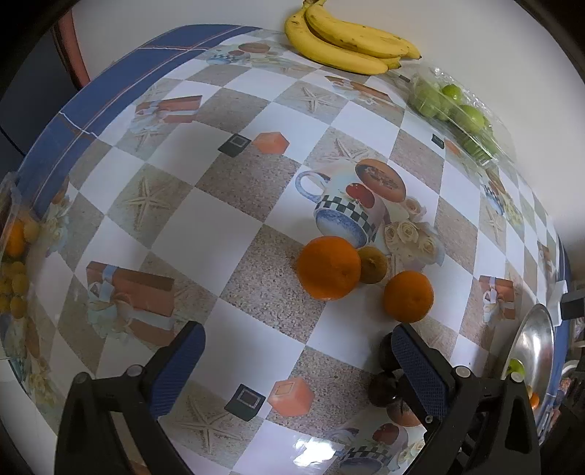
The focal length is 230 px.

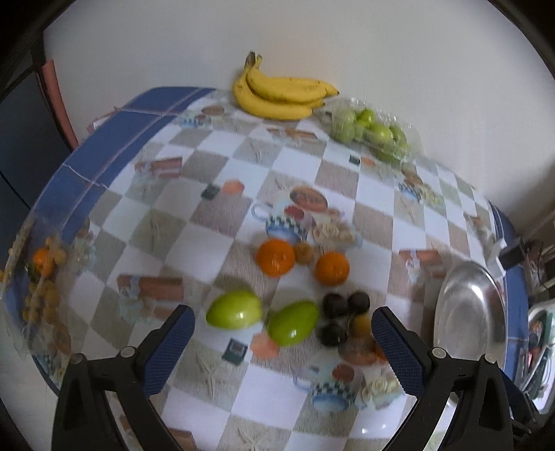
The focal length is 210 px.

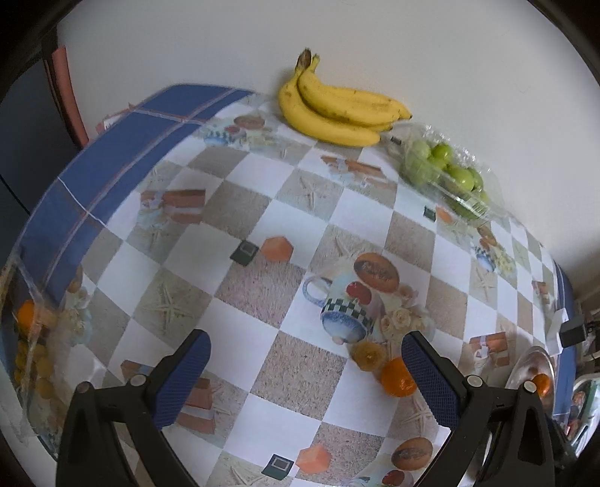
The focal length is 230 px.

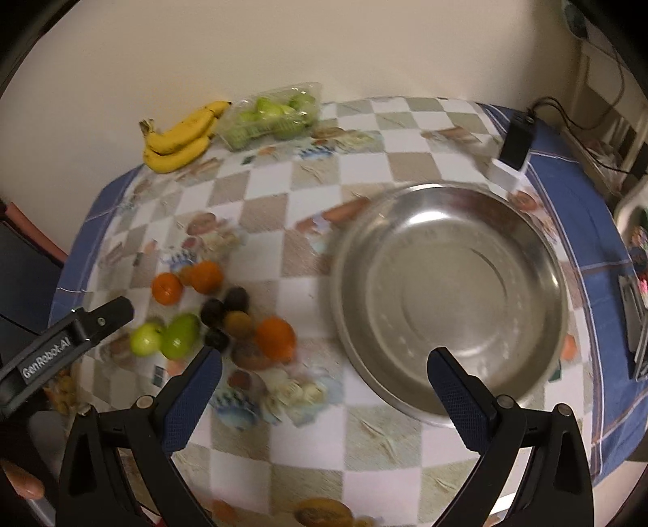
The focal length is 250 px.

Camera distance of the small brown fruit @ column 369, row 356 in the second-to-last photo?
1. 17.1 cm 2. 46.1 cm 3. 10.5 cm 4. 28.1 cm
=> 1
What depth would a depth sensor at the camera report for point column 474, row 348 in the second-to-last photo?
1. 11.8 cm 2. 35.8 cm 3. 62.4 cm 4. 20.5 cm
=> 4
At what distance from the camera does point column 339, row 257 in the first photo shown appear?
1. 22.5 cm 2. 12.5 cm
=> 2
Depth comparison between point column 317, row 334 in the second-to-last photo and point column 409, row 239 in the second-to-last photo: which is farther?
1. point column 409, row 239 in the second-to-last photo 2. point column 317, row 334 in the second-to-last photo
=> 1
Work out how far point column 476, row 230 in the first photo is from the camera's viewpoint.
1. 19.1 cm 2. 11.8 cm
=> 1
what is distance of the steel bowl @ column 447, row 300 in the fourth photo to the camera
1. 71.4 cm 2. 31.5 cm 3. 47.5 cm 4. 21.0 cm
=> 4
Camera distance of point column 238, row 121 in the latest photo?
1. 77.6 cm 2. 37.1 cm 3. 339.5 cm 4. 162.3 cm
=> 2
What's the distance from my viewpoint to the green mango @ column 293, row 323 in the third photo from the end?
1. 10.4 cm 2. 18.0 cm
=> 2
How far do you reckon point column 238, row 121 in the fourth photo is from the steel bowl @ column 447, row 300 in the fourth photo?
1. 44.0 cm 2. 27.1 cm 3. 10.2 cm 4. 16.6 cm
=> 1
